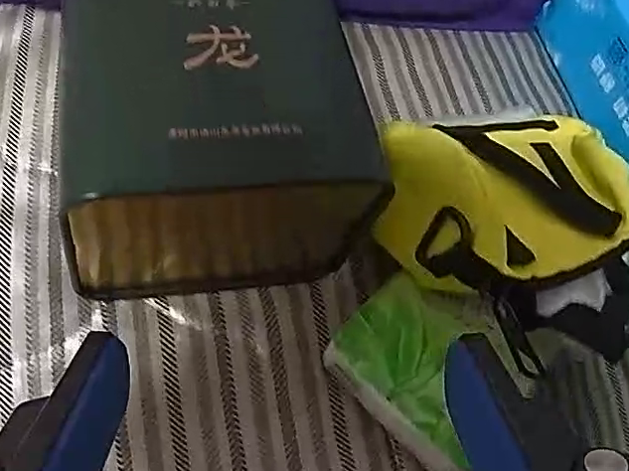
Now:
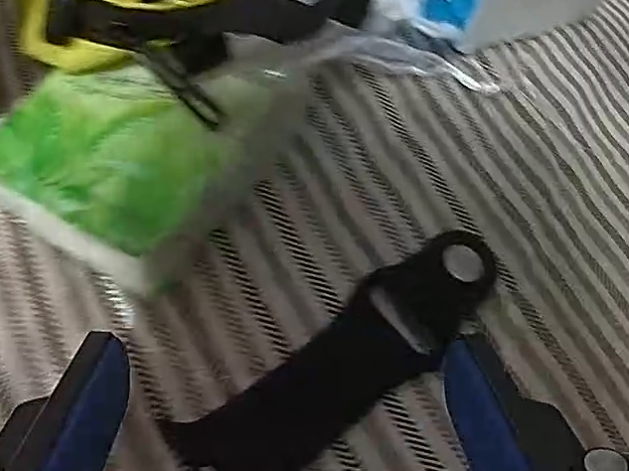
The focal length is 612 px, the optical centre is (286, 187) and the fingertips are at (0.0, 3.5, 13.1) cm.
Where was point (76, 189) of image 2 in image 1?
[429, 403]
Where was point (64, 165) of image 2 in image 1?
[417, 375]
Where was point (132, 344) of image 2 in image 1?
out of view
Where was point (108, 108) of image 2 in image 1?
[449, 327]
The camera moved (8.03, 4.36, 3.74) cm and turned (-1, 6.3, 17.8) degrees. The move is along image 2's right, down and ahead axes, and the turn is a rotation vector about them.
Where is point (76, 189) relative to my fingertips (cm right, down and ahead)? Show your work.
Match in image 1: (429, 403)
Lens distortion: large, but it mostly cancels out here
With the camera's turn undone = (429, 403) rotated by (1, -6.3, -17.8) degrees = (415, 344)
Disparity in x = 415 - 76 = 339 px
Pixels from centre = 415 - 286 = 129 px
Depth = (focal length × move right - pixels from centre × move ahead) / disparity = (612 × 8.03 - 129 × 3.74) / 339 = (4914.36 - 482.46) / 339 = 4431.9 / 339 = 13.1 cm
Right of the camera ≈ -4.7 cm
Down from the camera ≈ 0.0 cm
Offset = (right, down, depth) - fingertips = (-4.7, 0.0, 13.1) - (0.0, 3.5, 13.1) = (-4.7, -3.5, 0.0) cm
Would closing now pinch that exact spot? no
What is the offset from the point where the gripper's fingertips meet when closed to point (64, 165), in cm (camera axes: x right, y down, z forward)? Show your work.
Match in image 1: (417, 375)
Lens distortion: small
With the camera's turn undone = (417, 375) rotated by (1, -6.3, -17.8) degrees = (396, 322)
Disparity in x = 396 - 64 = 332 px
Pixels from centre = 396 - 286 = 110 px
Depth = (focal length × move right - pixels from centre × move ahead) / disparity = (612 × 8.03 - 110 × 3.74) / 332 = (4914.36 - 411.4) / 332 = 4502.96 / 332 = 13.6 cm
Right of the camera ≈ -5.2 cm
Down from the camera ≈ -0.5 cm
Offset = (right, down, depth) - fingertips = (-5.2, -0.5, 13.6) - (0.0, 3.5, 13.1) = (-5.2, -4.0, 0.5) cm
Would closing now pinch that exact spot? no
